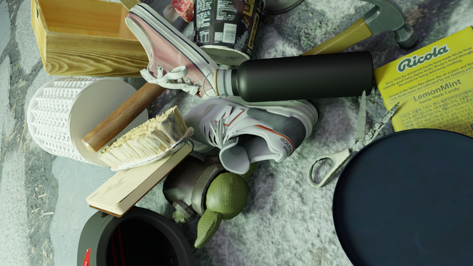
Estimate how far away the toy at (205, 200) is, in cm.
56.3
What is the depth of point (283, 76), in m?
0.449
